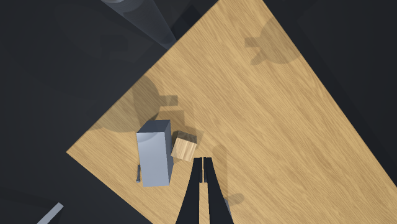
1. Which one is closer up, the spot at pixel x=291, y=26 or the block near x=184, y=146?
block near x=184, y=146
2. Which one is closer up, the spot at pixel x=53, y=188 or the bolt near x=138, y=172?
bolt near x=138, y=172
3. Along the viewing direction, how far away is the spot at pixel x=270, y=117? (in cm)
40.5
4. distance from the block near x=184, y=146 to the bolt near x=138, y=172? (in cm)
14.6
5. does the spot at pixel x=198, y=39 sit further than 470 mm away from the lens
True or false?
false
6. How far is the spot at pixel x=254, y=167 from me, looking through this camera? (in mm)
434
